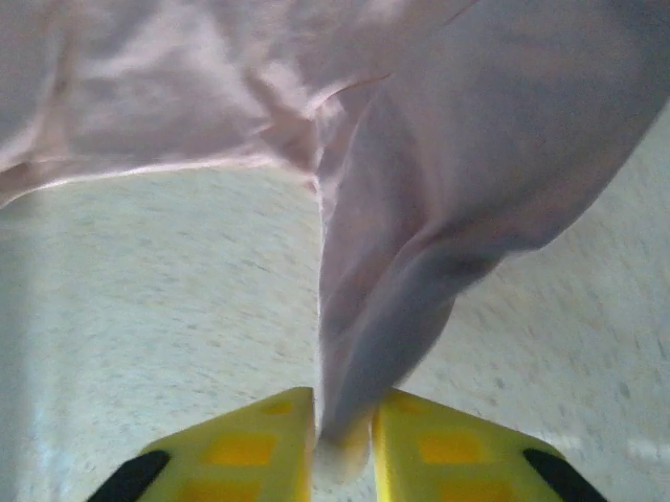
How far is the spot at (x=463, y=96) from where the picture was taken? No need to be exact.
Roughly 17 cm
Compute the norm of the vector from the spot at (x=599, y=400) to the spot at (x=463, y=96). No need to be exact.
Roughly 14 cm
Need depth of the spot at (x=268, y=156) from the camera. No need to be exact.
Roughly 23 cm
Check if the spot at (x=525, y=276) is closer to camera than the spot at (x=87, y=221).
Yes
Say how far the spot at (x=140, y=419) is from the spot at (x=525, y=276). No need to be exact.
Roughly 30 cm
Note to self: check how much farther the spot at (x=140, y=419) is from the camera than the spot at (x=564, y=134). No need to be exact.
Roughly 16 cm
